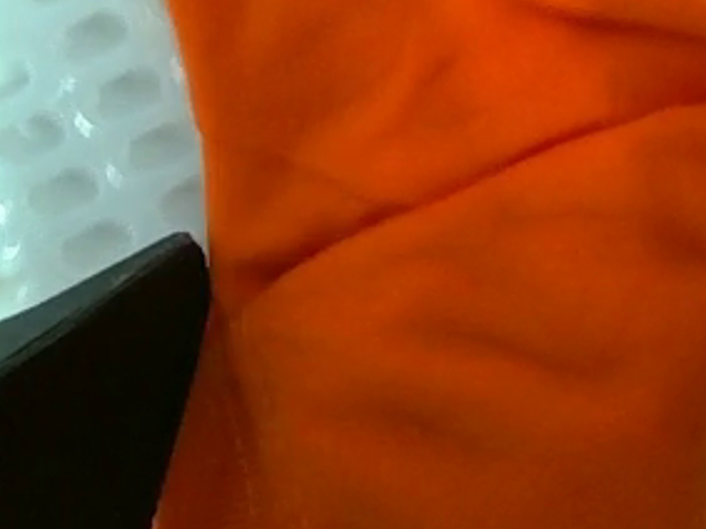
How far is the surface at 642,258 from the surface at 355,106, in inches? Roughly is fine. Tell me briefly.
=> Measured in 3D, the distance from the surface at 642,258 to the surface at 355,106 is 2 in.
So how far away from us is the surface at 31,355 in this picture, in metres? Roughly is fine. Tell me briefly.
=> The depth of the surface at 31,355 is 0.10 m.
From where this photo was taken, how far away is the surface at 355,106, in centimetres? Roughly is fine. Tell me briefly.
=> Looking through the camera, the surface at 355,106 is about 14 cm away.
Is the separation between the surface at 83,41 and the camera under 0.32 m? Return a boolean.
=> True
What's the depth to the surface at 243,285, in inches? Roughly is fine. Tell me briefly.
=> The surface at 243,285 appears at a camera distance of 6 in.
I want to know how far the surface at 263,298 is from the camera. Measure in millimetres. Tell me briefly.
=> The z-distance from the camera to the surface at 263,298 is 147 mm.
